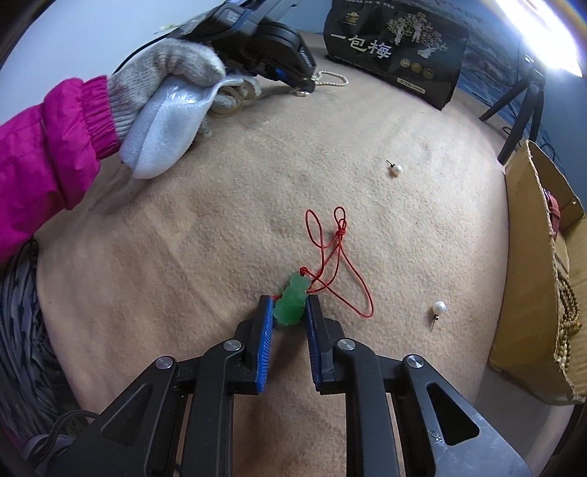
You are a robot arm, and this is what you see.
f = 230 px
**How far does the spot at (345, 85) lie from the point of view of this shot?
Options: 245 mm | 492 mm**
245 mm

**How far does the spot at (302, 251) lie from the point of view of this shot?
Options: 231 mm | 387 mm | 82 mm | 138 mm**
138 mm

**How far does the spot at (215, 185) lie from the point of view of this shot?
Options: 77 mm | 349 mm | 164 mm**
164 mm

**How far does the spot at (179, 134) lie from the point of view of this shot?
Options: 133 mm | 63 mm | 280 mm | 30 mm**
133 mm

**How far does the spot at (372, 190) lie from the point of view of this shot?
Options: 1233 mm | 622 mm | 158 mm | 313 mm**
158 mm

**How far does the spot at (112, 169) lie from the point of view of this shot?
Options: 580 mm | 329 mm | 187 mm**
187 mm

